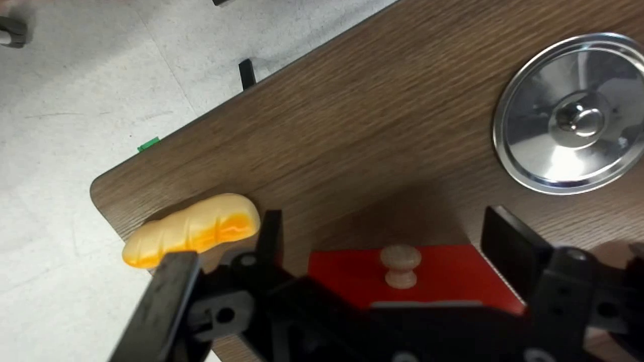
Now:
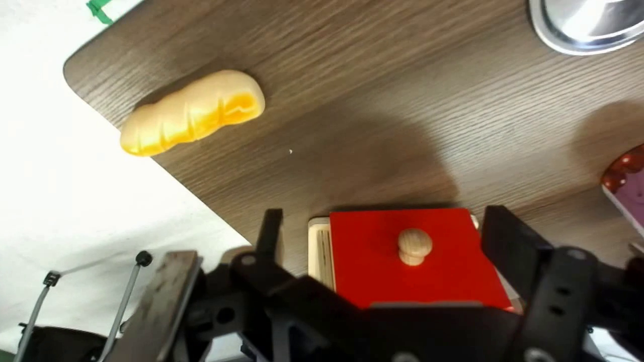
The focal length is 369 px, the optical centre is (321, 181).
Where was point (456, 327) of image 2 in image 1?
on the gripper
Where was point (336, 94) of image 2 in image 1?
[327, 220]
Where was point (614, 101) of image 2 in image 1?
[603, 241]
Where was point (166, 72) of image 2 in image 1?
[177, 193]
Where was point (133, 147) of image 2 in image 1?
[132, 258]
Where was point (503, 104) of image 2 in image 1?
hidden
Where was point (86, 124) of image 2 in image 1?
[112, 248]
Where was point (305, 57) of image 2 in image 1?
[299, 185]
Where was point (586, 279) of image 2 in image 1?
on the gripper
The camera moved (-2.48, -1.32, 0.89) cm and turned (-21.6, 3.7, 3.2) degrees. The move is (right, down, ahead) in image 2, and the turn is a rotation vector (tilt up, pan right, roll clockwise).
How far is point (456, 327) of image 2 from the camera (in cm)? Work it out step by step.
In image 1: it moves with the camera, so can't triangulate
Depth by eye ≈ 8.8 cm
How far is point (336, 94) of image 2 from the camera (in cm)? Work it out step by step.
In image 1: (327, 220)
Lens distortion: small
With the camera's turn undone = (327, 220) rotated by (21.6, -3.7, -3.2) degrees = (301, 78)
Parallax in x = 301 − 336 = -35 px
Pixels from centre = 301 − 321 = -20 px
Depth = (focal length × move right − pixels from centre × move ahead) ÷ parallax = (369 × (-2.48) − (-20) × 0.89) ÷ (-35) = (-915.12 − (-17.8)) ÷ (-35) = -897.32 ÷ (-35) = 25.6 cm
